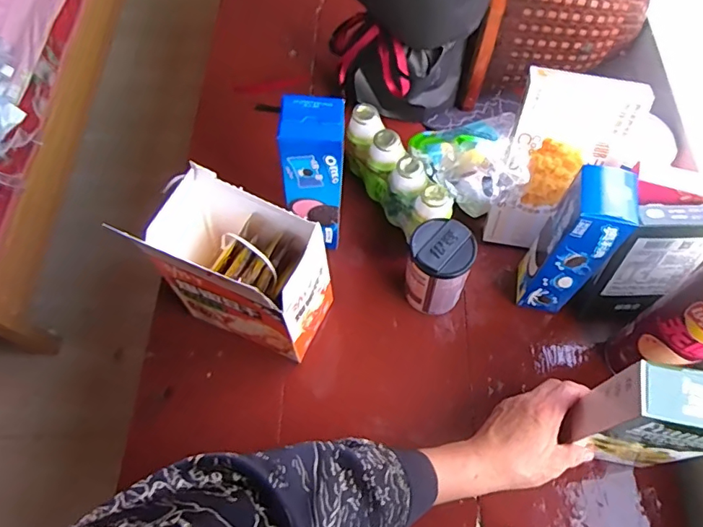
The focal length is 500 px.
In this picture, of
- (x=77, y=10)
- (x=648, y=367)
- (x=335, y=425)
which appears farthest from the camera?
(x=77, y=10)

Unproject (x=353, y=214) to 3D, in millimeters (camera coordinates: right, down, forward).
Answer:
(6, -57, 614)

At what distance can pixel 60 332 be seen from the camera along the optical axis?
4.734 feet

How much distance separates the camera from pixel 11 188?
1278mm

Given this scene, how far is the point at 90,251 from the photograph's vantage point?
1.523 meters

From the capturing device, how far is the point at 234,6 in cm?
78.9

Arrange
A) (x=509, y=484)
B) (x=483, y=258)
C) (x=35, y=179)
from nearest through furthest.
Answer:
(x=509, y=484), (x=483, y=258), (x=35, y=179)

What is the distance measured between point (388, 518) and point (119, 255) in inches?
52.75

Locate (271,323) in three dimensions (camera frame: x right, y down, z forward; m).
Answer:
(-0.069, 0.056, 0.452)

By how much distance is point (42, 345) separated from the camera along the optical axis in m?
1.420

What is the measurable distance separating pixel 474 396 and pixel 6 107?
125.1 centimetres

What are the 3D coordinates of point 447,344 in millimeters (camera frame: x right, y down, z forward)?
(108, 92, 539)

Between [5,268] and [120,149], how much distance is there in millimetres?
718

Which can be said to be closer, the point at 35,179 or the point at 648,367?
the point at 648,367

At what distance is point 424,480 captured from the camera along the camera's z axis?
380 millimetres

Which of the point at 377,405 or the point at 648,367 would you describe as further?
the point at 377,405

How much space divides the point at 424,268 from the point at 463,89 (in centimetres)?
31.8

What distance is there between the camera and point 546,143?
48.7cm

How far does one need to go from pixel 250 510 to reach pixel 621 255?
387 millimetres

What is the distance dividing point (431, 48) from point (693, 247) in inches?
14.10

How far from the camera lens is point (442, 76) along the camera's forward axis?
0.649m

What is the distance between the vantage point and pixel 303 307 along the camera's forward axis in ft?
1.483
